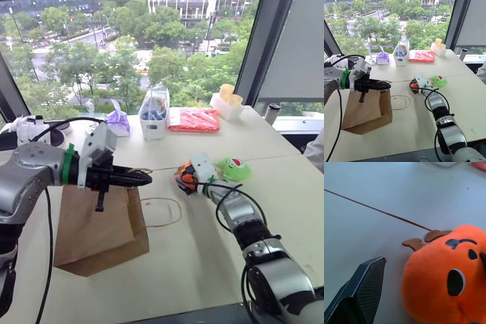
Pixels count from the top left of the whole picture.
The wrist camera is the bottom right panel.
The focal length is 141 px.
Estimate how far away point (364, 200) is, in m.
0.166
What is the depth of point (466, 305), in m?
0.088
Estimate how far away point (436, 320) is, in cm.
8.4
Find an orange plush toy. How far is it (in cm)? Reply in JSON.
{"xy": [445, 272], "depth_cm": 9.1}
